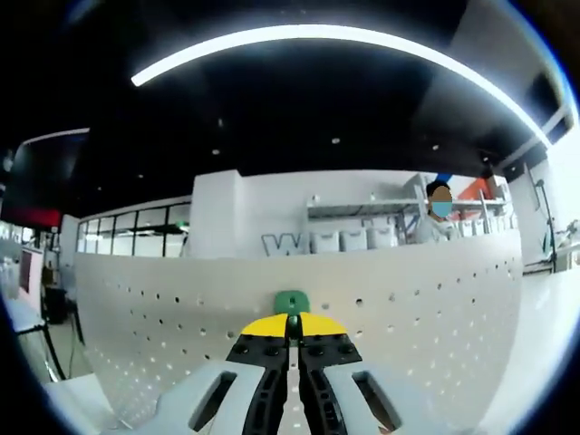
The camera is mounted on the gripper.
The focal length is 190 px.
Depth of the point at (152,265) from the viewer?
Around 14.9 centimeters.
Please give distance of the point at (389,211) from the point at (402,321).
Around 272.0 centimeters.
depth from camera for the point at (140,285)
Around 14.6 centimeters.
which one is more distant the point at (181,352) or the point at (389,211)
The point at (389,211).
